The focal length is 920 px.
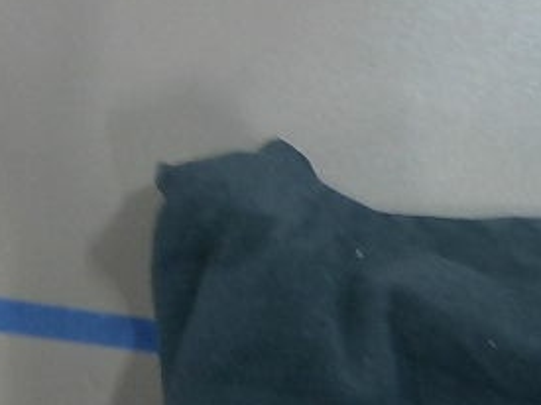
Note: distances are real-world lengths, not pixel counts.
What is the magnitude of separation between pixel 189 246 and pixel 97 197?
3.4 centimetres

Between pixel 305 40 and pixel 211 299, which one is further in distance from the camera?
pixel 305 40

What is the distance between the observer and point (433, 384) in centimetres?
29.5

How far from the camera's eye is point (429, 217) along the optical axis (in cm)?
30.7

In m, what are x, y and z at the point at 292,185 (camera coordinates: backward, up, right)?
(-0.299, 0.005, 0.007)

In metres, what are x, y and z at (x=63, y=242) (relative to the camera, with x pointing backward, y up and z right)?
(-0.292, -0.012, -0.064)

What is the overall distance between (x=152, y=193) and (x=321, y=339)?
0.071m

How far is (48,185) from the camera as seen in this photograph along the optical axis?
295 mm

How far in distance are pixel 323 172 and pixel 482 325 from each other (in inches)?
2.90

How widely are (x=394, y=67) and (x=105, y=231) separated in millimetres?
114

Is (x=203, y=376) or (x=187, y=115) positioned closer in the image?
(x=203, y=376)

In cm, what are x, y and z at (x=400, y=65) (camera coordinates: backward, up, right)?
(-32.2, 4.9, 4.6)

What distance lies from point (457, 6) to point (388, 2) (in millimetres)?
27

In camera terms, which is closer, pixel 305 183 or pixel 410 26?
pixel 305 183

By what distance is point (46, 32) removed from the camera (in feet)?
0.995

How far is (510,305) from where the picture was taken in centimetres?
30.3

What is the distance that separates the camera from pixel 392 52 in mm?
322

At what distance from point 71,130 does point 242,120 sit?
0.055 meters

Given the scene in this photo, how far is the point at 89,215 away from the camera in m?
0.295

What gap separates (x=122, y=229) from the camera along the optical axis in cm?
29.6

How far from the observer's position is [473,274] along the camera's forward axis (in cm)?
30.5
